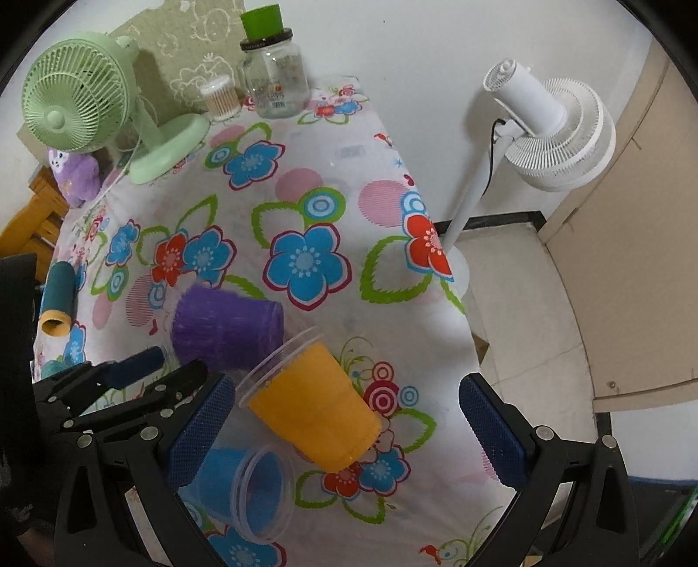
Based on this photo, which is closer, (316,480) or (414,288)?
(316,480)

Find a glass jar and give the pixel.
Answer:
(272, 77)

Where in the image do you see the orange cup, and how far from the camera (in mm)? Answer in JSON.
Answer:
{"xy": [313, 406], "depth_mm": 143}

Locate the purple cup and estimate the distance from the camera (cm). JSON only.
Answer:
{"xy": [227, 326], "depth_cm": 16.3}

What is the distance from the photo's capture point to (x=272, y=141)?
314 mm

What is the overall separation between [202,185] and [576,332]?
1.412 m

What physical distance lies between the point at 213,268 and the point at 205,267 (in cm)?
1.1

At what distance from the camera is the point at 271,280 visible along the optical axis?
0.783 feet

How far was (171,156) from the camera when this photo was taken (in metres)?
0.319

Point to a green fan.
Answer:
(88, 105)

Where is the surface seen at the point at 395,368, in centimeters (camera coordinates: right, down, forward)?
(3.8, 5.6, 20.5)

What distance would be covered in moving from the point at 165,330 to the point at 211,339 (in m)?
0.119

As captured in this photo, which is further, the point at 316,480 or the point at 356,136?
the point at 356,136

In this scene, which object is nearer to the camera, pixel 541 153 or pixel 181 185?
pixel 181 185

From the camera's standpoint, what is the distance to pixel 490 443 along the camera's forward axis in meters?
0.077

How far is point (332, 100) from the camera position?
34.4 centimetres

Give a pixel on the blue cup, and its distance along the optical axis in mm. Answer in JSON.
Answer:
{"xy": [244, 493], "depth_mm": 122}

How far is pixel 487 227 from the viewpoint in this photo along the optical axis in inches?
42.72

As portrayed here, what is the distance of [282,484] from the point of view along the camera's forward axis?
17.1 centimetres

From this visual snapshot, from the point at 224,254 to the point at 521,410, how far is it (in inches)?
43.45

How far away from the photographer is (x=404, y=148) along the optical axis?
60.0 cm

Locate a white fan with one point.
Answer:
[550, 131]

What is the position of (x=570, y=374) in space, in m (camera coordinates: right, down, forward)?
(0.977, 0.335, 0.835)
